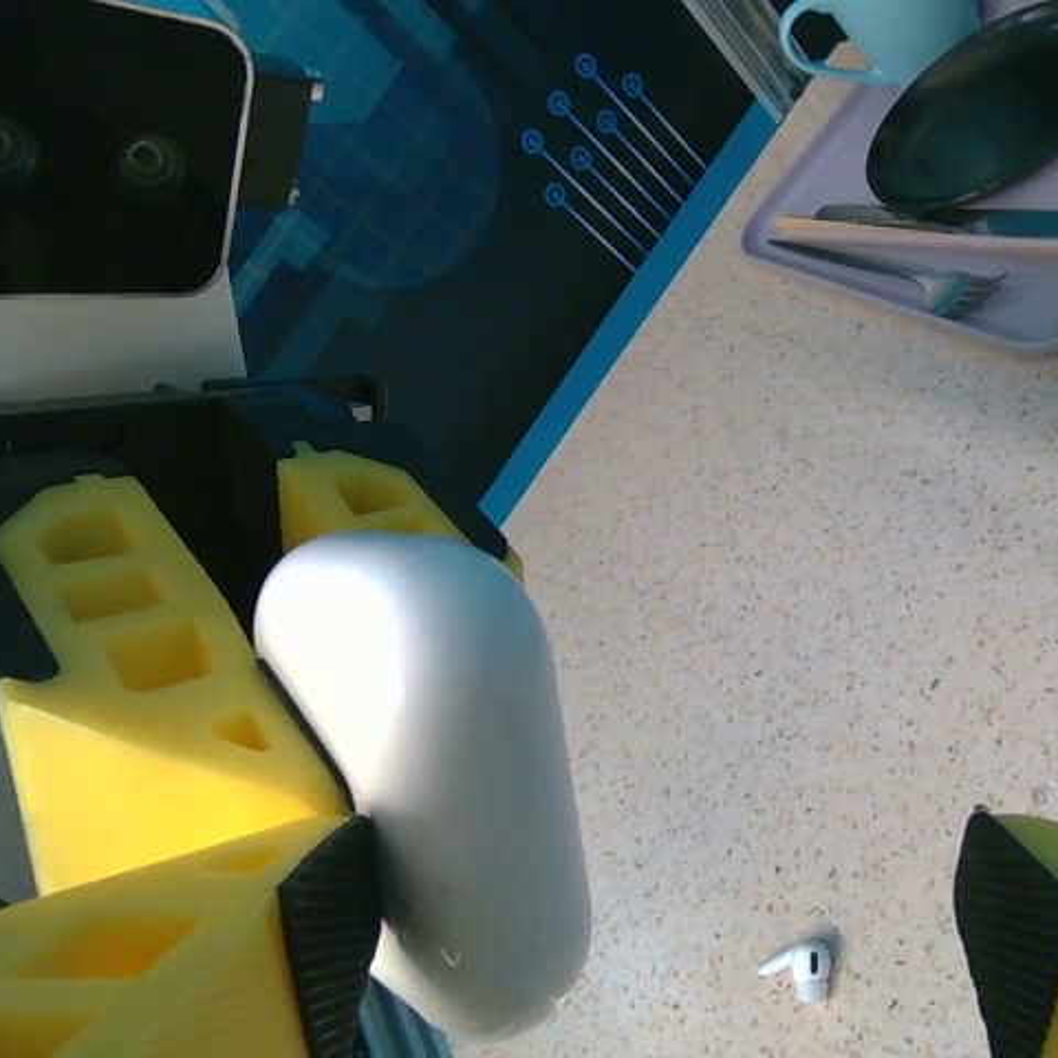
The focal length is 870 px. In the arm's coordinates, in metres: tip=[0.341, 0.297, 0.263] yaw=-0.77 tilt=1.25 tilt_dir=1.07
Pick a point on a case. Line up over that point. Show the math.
Case: at (422, 772)
Spot straight below the gripper: right of the picture
Gap right in the picture ≈ -0.011 m
Gap up in the picture ≈ 0.005 m
Picture right, in the arm's axes = (cos(yaw), sin(yaw)) = (cos(-0.77), sin(-0.77)) = (0.718, -0.696)
Picture up, in the arm's axes = (-sin(yaw), cos(yaw)) = (0.696, 0.718)
Move = gap right * picture right + gap up * picture up = -0.011 * (0.718, -0.696) + 0.005 * (0.696, 0.718) = (-0.004, 0.011) m
Target = tip + move = (0.341, 0.297) + (-0.004, 0.011) = (0.337, 0.308) m
Length of the move = sqrt((-0.004)^2 + 0.011^2) = 0.012 m
Lined up before the move (within 0.02 m)? 0.012 < 0.02, so yes
